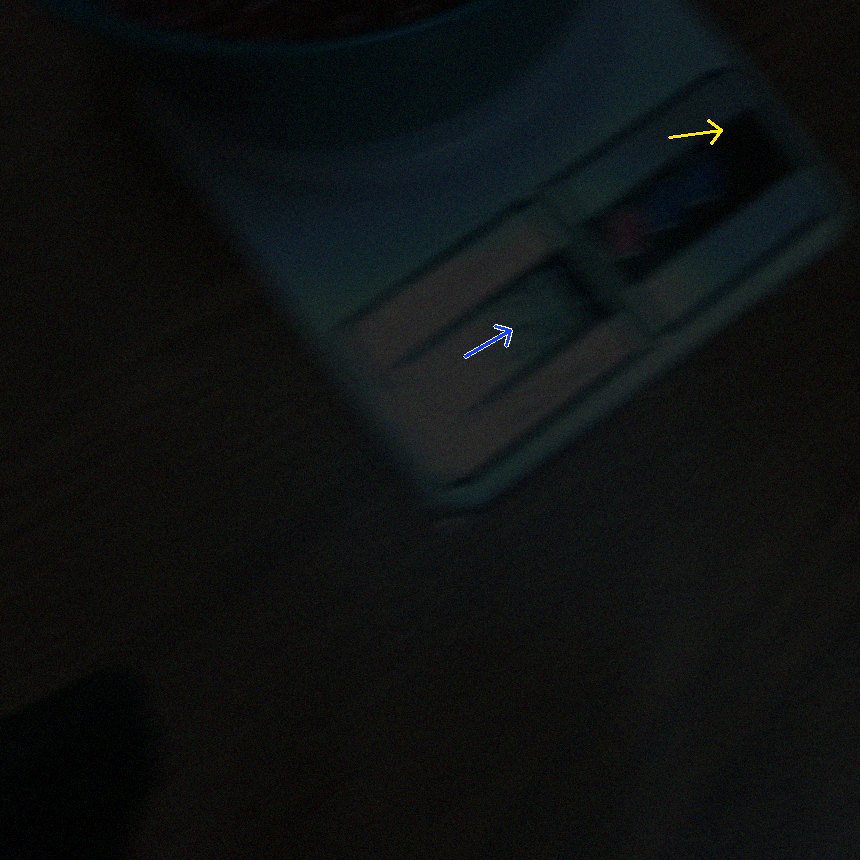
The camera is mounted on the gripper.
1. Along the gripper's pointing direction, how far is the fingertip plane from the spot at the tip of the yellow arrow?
Roughly 0.184 m.
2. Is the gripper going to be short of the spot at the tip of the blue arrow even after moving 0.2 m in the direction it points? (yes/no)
No.
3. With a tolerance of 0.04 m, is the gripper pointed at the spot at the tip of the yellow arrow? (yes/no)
No.
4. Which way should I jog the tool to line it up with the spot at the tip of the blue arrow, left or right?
Left.
